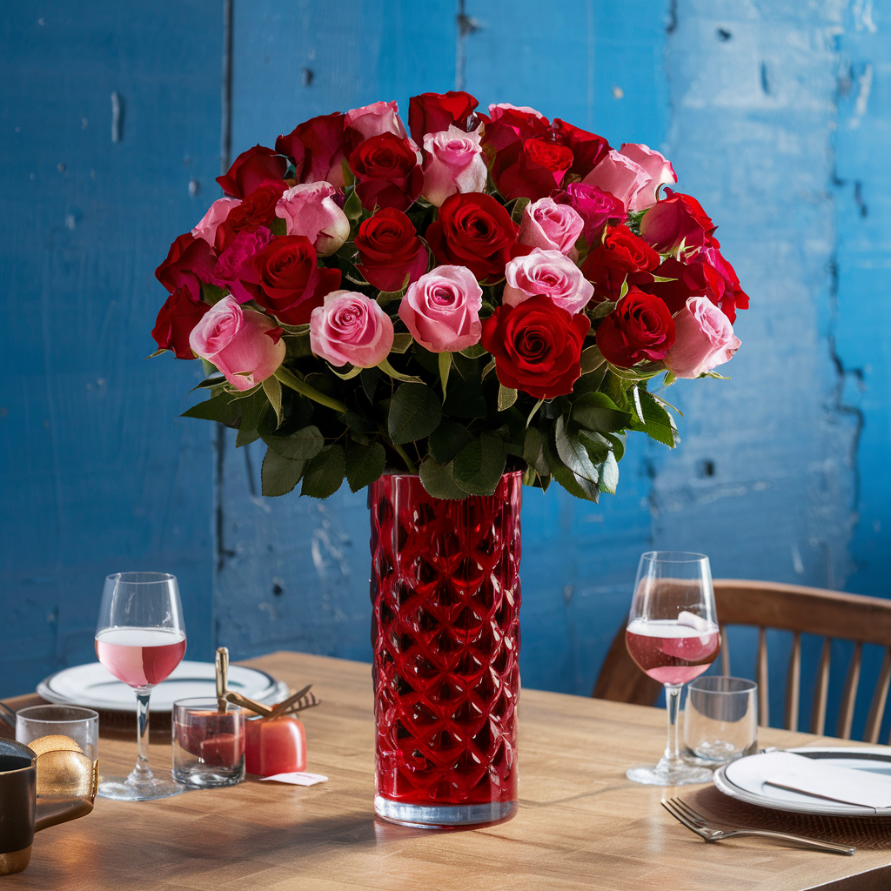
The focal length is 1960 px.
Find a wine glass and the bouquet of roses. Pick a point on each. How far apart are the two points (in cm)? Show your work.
Wine glass: pixel (673, 643), depth: about 168.6 cm
Bouquet of roses: pixel (446, 301), depth: about 140.7 cm
Gap across the image: about 33.6 cm
Depth gap = 168.6 - 140.7 = 27.9 cm
Straight-line distance = sqrt(gap across the image^2 + depth gap^2) = sqrt(33.6^2 + 27.9^2) = 43.7 cm
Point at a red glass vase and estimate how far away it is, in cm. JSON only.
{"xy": [445, 652], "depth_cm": 155.4}
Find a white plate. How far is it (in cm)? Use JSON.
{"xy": [164, 694], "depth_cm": 192.4}
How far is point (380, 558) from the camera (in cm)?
158.2
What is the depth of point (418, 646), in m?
1.56
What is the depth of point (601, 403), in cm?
149.5
